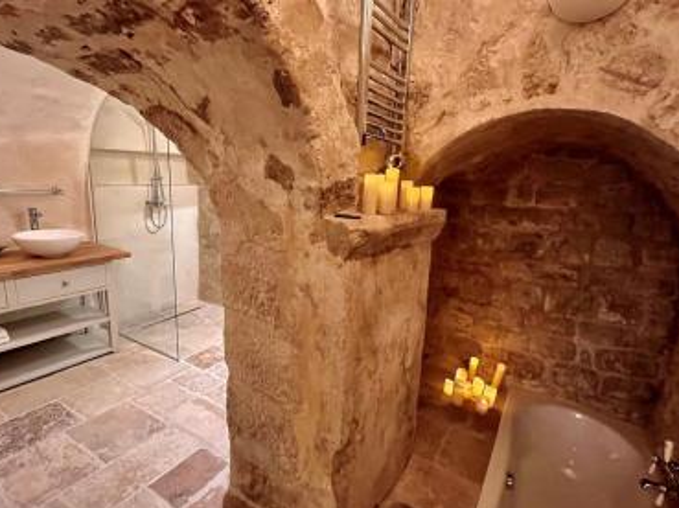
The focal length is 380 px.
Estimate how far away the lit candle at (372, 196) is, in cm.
121.7
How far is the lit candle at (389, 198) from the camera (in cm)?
123.3
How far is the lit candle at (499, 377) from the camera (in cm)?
225.8
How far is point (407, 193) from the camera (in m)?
1.36
